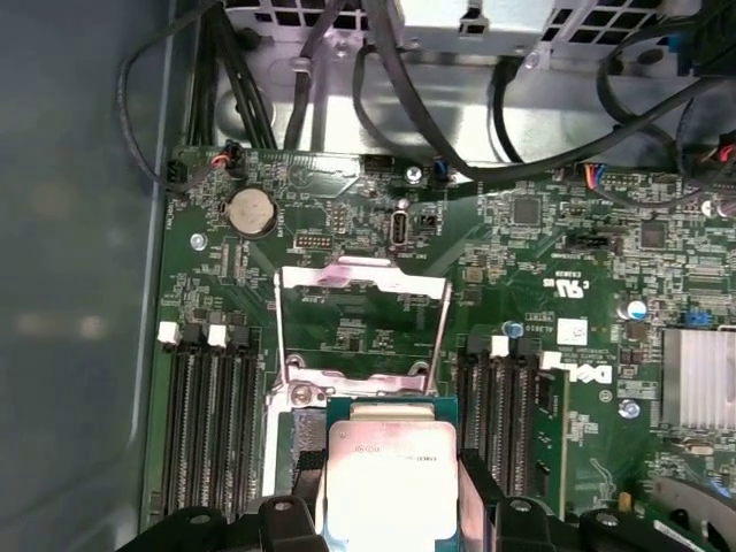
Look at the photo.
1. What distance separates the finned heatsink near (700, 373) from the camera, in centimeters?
18.9 centimeters
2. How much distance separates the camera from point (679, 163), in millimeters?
200 millimeters
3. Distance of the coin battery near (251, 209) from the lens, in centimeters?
19.9 centimeters
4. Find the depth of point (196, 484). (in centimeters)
19.5 centimeters
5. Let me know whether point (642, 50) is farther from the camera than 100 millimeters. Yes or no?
yes
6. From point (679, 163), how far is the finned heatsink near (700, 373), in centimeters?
9.1 centimeters
